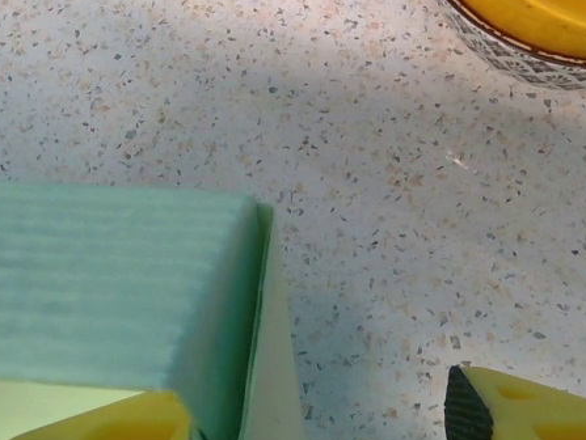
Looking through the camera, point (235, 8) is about 22.5 centimetres away.
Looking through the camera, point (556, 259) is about 17.3 centimetres away.
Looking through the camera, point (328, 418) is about 17.8 centimetres away.
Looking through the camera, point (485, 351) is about 17.2 centimetres away.
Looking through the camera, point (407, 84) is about 20.0 centimetres away.
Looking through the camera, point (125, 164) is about 21.9 centimetres away.
